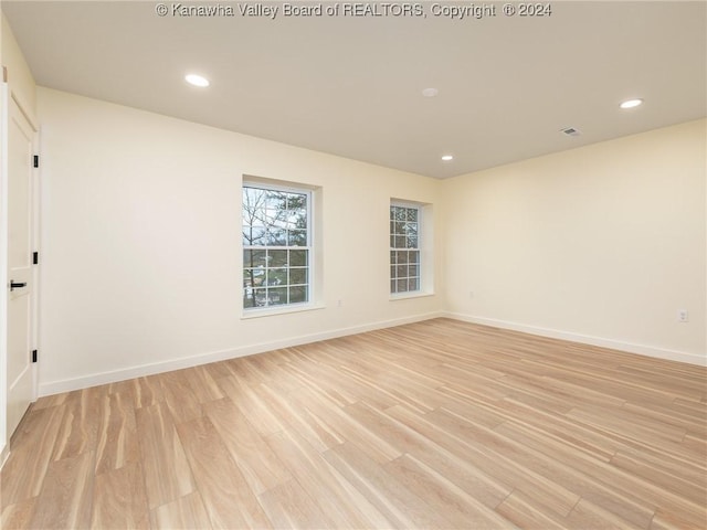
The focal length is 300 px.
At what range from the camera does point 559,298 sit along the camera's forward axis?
166 inches

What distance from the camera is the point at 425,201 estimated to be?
545 cm

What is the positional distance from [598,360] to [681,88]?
264 cm

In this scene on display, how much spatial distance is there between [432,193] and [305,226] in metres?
2.60

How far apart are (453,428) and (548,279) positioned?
127 inches

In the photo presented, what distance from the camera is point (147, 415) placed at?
85.6 inches

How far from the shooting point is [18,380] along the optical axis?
2.02 meters

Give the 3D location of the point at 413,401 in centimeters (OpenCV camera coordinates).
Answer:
(47, 107, 240)

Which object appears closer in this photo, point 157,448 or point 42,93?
point 157,448

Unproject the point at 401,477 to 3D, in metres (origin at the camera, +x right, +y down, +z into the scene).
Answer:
(0.25, 1.09, 1.57)

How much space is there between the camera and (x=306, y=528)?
1.27 m

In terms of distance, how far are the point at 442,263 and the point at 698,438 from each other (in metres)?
4.02

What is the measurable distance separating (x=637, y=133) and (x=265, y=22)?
415 centimetres

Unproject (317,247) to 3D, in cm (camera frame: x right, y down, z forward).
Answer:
(-50, -24, 422)

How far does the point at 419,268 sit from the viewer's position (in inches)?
226

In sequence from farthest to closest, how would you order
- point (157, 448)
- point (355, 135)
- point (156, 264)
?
point (355, 135) > point (156, 264) > point (157, 448)

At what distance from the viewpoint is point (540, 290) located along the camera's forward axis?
439cm

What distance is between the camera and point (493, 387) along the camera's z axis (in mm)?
2668

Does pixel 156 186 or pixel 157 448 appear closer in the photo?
pixel 157 448

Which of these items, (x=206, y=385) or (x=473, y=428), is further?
(x=206, y=385)

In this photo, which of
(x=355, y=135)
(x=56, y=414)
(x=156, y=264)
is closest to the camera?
(x=56, y=414)

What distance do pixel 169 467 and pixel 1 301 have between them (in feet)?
4.17

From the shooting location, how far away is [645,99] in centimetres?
275
